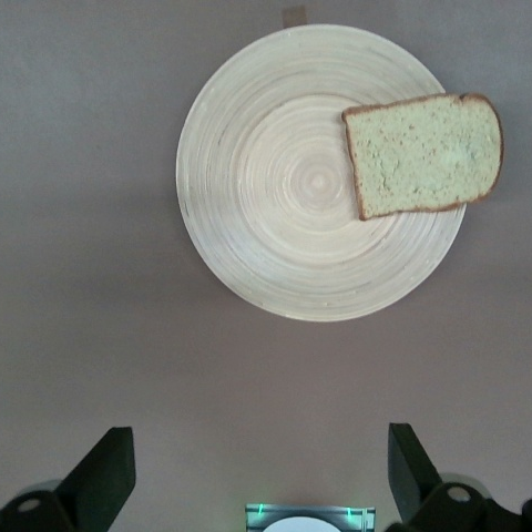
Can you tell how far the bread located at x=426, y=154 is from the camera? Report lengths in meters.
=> Close to 0.410 meters.
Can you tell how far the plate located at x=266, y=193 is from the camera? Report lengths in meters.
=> Close to 0.474 meters.
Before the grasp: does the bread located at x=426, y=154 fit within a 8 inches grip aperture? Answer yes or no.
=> Yes.
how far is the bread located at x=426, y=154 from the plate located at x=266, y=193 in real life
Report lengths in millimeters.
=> Just about 171 millimeters.
